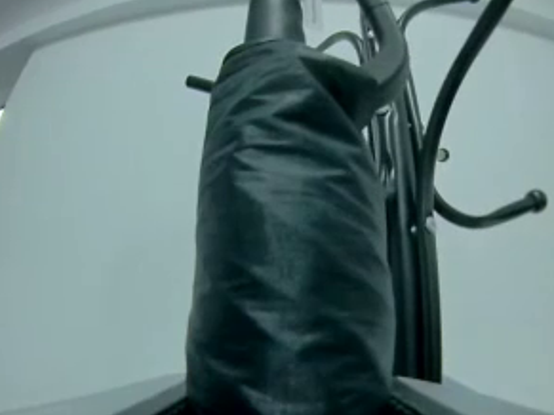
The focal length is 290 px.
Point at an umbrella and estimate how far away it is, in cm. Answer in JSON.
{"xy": [290, 316], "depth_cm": 7.5}
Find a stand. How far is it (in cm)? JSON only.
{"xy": [419, 257], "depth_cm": 18.2}
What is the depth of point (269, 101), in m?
0.09
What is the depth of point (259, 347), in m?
0.07
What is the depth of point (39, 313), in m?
0.51
